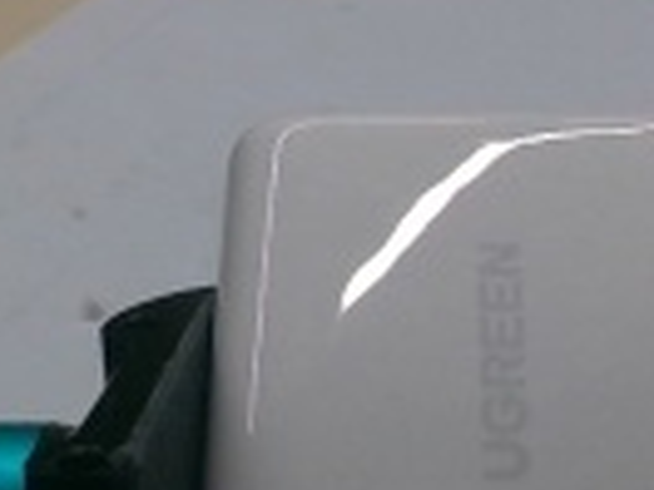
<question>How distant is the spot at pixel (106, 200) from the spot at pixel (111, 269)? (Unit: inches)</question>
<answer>around 0.9 inches</answer>
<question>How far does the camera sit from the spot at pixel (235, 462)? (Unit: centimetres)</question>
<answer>around 9.2 centimetres</answer>
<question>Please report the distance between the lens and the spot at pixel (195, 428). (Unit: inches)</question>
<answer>around 3.6 inches</answer>
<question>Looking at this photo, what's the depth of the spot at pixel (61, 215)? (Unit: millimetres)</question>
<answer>around 283 millimetres</answer>
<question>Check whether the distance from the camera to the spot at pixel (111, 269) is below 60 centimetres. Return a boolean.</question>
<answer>true</answer>
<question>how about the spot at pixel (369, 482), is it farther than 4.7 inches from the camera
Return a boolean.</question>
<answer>false</answer>
